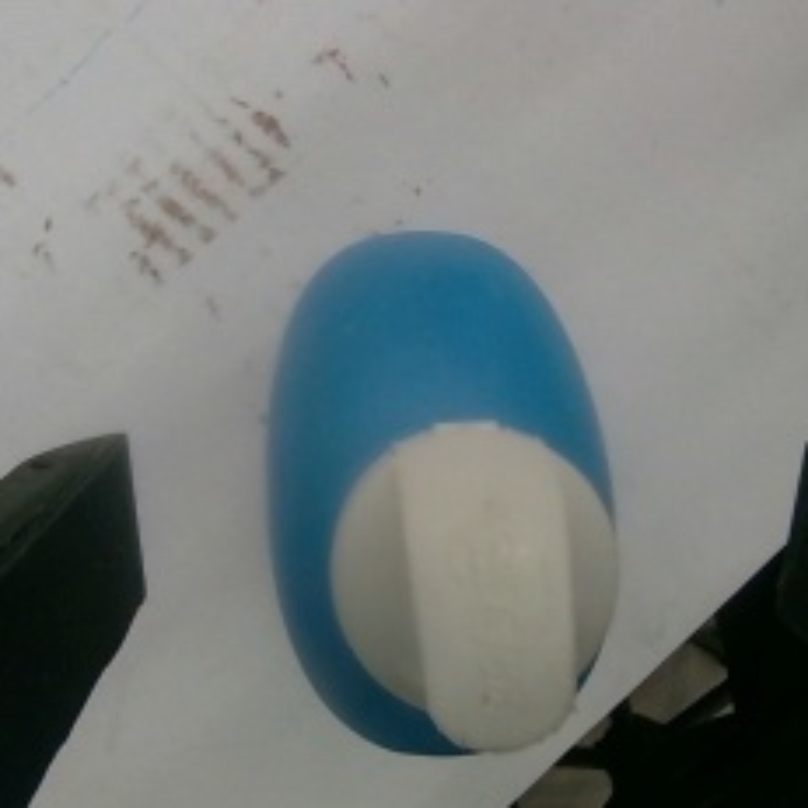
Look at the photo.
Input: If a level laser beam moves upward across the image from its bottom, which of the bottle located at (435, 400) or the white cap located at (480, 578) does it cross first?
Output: the white cap
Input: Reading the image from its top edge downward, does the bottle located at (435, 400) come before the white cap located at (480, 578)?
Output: yes
